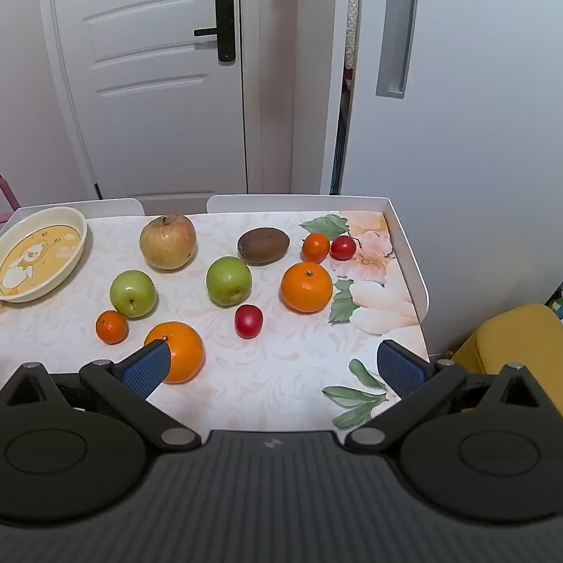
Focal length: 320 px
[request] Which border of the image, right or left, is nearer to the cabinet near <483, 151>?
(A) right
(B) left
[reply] (A) right
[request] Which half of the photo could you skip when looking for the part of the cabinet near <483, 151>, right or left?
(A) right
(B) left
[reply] (B) left
